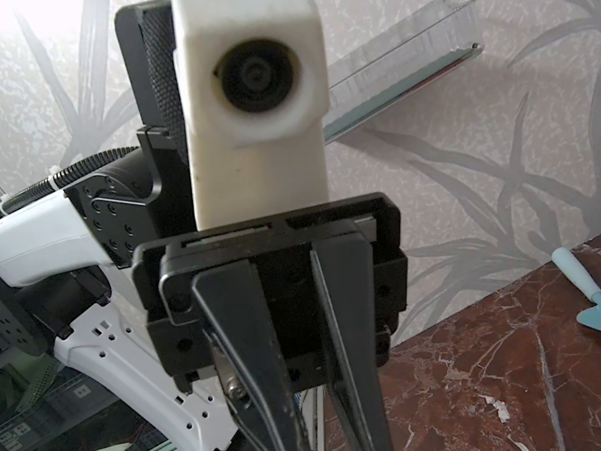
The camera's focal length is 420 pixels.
Give me the range from the camera to the spot at [219, 316]. Close to 12.7 cm.
Give me the depth of the spot at [459, 116]. It's 66.6 cm away.
Which is closer to where the photo was taken from, the spot at [143, 217] or the spot at [66, 156]? The spot at [143, 217].
How do the spot at [204, 208] and the spot at [567, 211] compare, which is closer to the camera? The spot at [204, 208] is nearer the lens.
depth of the spot at [283, 245] 14.7 cm.
The spot at [459, 116] from the spot at [567, 211], distance? Estimated: 24.7 cm.
